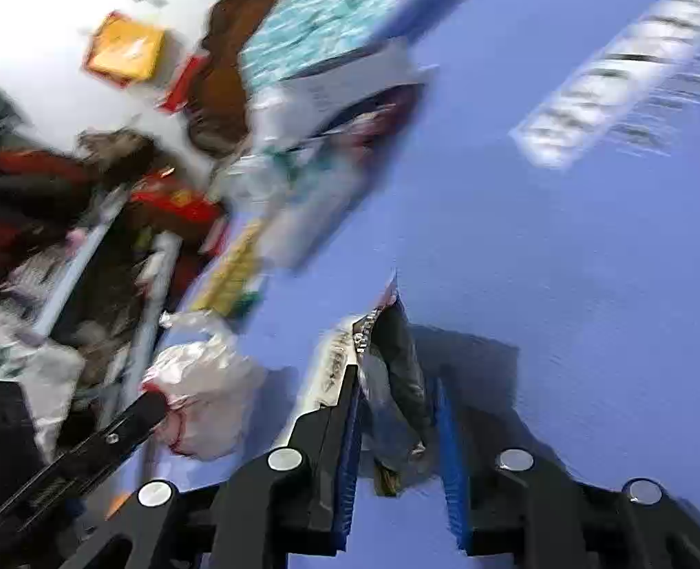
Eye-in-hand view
Of the two, point <471, 129> and point <603, 310>, the farther is point <471, 129>.
Of point <514, 185> and point <607, 388>, the one sitting further away is point <514, 185>.
As the crow flies, point <133, 156> to point <544, 330> is 2.23 m.
Point <133, 156> lies at roughly 1.89 m from the camera.
The z-distance from the camera to point <338, 16> is 1.14 m.
